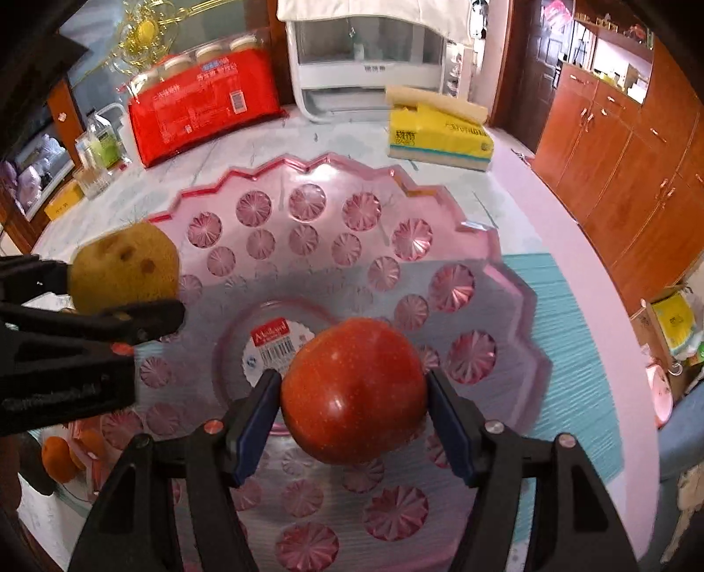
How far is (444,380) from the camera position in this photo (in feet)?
0.32

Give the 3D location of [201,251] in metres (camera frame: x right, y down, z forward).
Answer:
(-0.117, -0.039, 0.182)

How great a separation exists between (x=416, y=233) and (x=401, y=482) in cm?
14.5

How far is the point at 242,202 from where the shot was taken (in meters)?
0.19

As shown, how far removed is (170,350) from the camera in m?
0.15

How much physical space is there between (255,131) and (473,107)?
0.36 m

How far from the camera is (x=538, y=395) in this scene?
0.09 meters

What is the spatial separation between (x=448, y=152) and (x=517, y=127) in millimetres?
2964

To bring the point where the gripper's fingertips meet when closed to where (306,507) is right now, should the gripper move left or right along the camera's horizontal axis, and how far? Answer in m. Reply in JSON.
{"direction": "left", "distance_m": 0.024}

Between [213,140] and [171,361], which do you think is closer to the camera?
[171,361]

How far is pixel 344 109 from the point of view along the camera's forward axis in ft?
1.22

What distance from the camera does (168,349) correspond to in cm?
15.4

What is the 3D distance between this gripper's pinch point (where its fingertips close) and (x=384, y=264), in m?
0.08

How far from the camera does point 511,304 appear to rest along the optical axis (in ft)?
0.39

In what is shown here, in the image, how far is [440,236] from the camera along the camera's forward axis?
0.16 meters

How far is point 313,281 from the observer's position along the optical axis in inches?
7.70

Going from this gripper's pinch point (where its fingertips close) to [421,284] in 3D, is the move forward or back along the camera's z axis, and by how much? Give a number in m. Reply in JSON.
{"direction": "forward", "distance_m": 0.034}

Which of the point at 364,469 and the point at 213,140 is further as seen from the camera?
the point at 213,140

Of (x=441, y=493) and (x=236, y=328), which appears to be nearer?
(x=441, y=493)

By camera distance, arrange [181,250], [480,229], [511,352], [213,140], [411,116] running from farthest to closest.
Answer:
[213,140] > [411,116] > [181,250] > [480,229] > [511,352]

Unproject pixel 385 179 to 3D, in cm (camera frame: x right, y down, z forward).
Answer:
(2.2, -8.6, 17.3)

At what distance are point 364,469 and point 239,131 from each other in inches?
21.32

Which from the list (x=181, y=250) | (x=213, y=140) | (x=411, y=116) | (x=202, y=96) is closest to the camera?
(x=181, y=250)

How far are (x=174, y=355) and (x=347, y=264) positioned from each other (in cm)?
14.1

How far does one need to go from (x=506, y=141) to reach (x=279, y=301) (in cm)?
297.3

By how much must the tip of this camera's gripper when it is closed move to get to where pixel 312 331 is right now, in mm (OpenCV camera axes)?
(-28, -17, 49)

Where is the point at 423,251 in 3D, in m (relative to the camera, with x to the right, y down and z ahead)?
(0.045, -0.033, 0.166)
